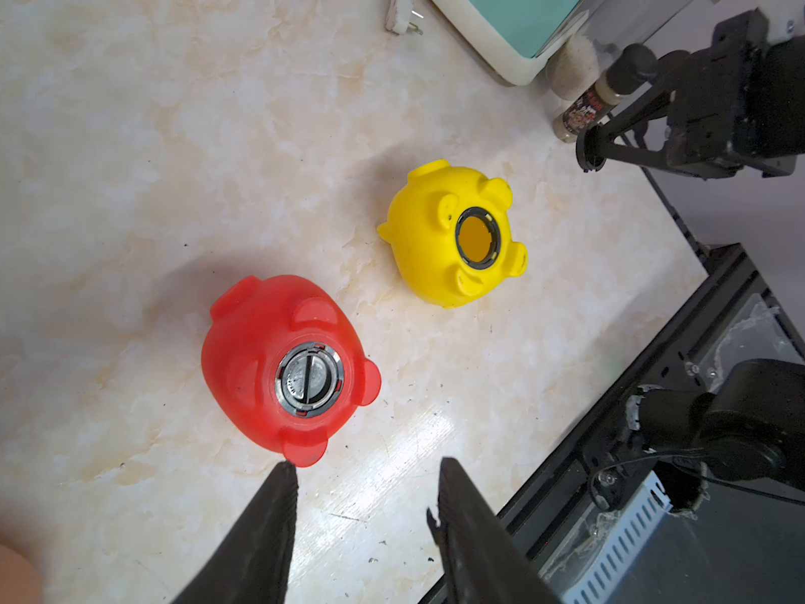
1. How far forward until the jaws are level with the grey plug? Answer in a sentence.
Along where the gripper points, the separation between its tips and the grey plug is 4 inches.
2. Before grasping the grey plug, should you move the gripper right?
Nope
